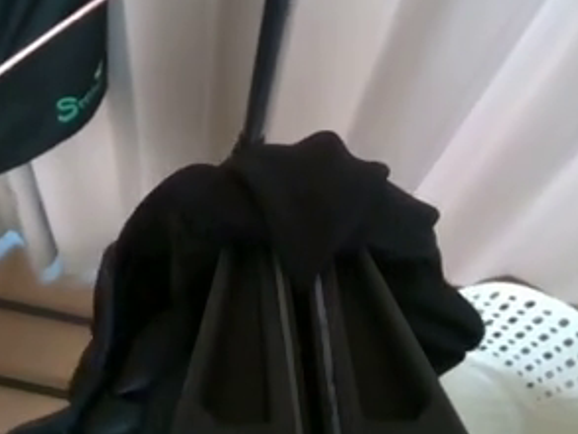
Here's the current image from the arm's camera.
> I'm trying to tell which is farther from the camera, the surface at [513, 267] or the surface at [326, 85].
surface at [513, 267]
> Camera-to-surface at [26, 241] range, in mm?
1262
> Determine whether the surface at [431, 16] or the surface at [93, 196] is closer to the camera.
surface at [431, 16]
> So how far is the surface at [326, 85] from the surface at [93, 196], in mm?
538
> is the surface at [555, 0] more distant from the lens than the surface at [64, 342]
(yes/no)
no
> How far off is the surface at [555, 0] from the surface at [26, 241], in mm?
1034
